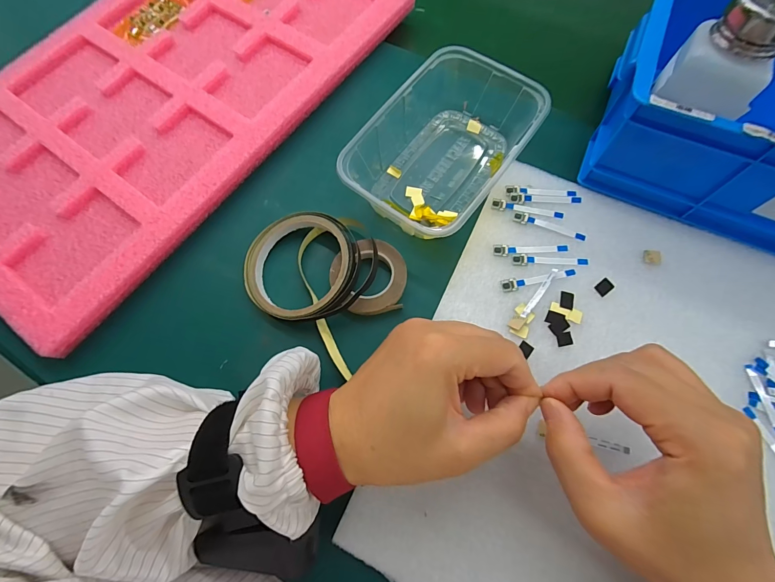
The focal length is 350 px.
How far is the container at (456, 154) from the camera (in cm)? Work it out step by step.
Endpoints: (502, 64), (378, 214)
Actual size ~ 17.1 cm
Size in pixels = sqrt((502 - 378)**2 + (214 - 64)**2) = 195 px
Depth = focal length * actual size / size in pixels = 350 * 17.1 / 195 = 30.7 cm
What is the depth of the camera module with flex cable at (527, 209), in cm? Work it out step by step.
Endpoints: (491, 202), (563, 218)
Actual size ~ 6.3 cm
Size in pixels = sqrt((563 - 491)**2 + (218 - 202)**2) = 74 px
Depth = focal length * actual size / size in pixels = 350 * 6.3 / 74 = 29.8 cm
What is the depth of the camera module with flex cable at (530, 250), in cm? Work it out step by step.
Endpoints: (492, 250), (568, 250)
Actual size ~ 6.3 cm
Size in pixels = 568 - 492 = 76 px
Depth = focal length * actual size / size in pixels = 350 * 6.3 / 76 = 29.0 cm
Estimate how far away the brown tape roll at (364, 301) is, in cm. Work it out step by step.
Endpoints: (329, 277), (407, 277)
Actual size ~ 6.5 cm
Size in pixels = 407 - 329 = 78 px
Depth = focal length * actual size / size in pixels = 350 * 6.5 / 78 = 29.2 cm
